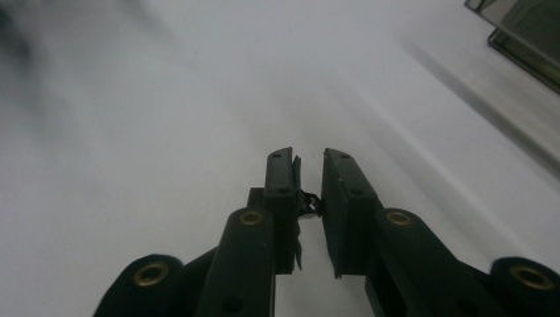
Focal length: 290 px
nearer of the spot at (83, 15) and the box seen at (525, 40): The box seen at (525, 40)
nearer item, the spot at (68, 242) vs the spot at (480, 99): The spot at (68, 242)
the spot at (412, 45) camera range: 0.21 m
